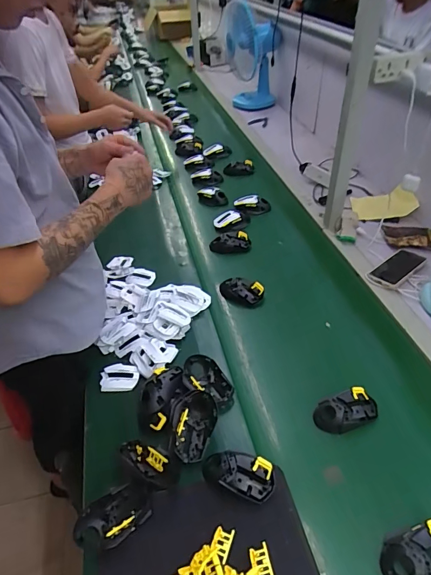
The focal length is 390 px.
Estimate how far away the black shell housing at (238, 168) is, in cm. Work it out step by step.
Endpoints: (223, 171), (254, 166)
Real size ≈ 12.5 cm
Apparent size = √((254 − 223)² + (171 − 166)²) = 31 px
Depth = focal length × real size / apparent size = 390 × 12.5 / 31 = 157.3 cm
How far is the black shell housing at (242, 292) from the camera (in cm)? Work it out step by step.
Endpoints: (219, 287), (264, 296)
Real size ≈ 11.7 cm
Apparent size = √((264 − 219)² + (296 − 287)²) = 46 px
Depth = focal length × real size / apparent size = 390 × 11.7 / 46 = 99.2 cm
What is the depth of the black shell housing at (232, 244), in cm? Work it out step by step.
Endpoints: (209, 246), (250, 240)
Real size ≈ 12.5 cm
Apparent size = √((250 − 209)² + (246 − 240)²) = 41 px
Depth = focal length × real size / apparent size = 390 × 12.5 / 41 = 118.9 cm
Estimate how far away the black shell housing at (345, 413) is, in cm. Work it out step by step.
Endpoints: (315, 426), (373, 399)
Real size ≈ 11.8 cm
Apparent size = √((373 − 315)² + (426 − 399)²) = 64 px
Depth = focal length × real size / apparent size = 390 × 11.8 / 64 = 71.9 cm
